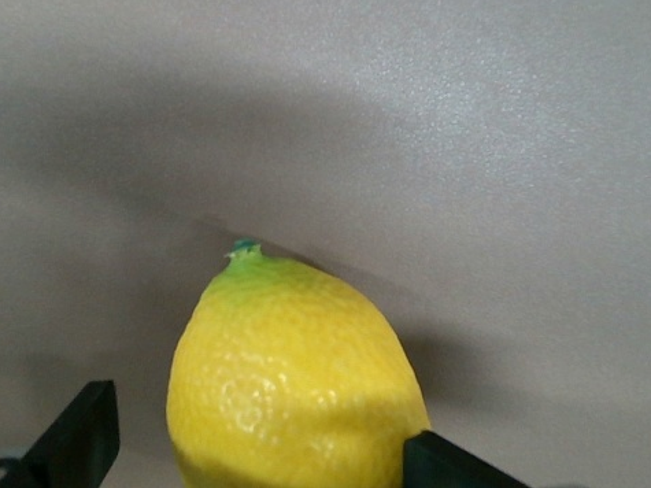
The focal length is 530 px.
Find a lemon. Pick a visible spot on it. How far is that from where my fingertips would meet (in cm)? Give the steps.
Where the fingertips would meet: pixel (274, 387), depth ≈ 16.4 cm
Lemon: pixel (295, 405), depth ≈ 11.2 cm
Ahead = object depth - fingertip depth = 11.2 - 16.4 = -5.2 cm
Right of the fingertips ≈ 0.8 cm
Down from the fingertips ≈ -1.5 cm
Distance = √(ahead² + right² + down²) = √((-5.2)² + 0.8² + (-1.5)²) = 5.5 cm
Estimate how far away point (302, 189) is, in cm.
15.8
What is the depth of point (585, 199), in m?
0.159
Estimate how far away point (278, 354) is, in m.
0.117
